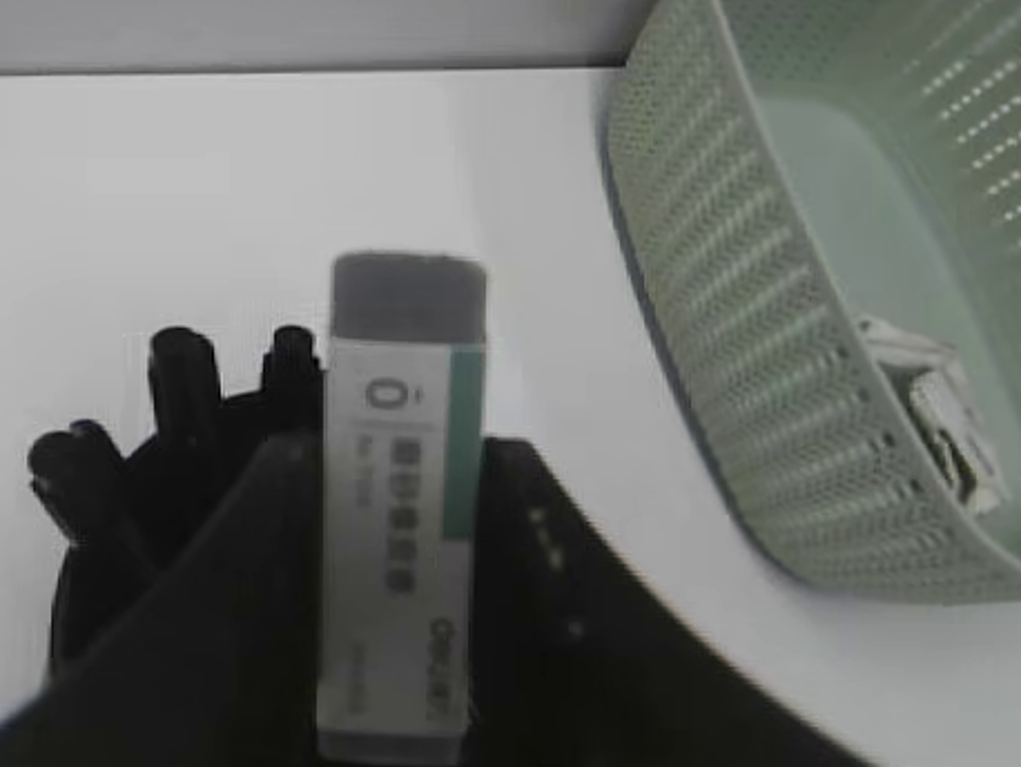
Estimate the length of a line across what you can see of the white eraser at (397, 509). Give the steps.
Actual span ≈ 1.4 cm
Endpoints: (323, 506), (474, 513)
Span in pixels = √((474 - 323)² + (513 - 506)²) = 151 px
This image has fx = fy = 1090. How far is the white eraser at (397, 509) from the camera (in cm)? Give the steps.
Distance = focal length · actual span / span in pixels = 1090 · 1.4 / 151 = 10.1 cm
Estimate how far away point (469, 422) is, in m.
0.104
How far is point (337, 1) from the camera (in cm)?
33.3
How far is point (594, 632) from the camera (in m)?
0.080
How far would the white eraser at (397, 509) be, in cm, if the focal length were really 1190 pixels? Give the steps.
Distance = focal length · actual span / span in pixels = 1190 · 1.4 / 151 = 11.0 cm
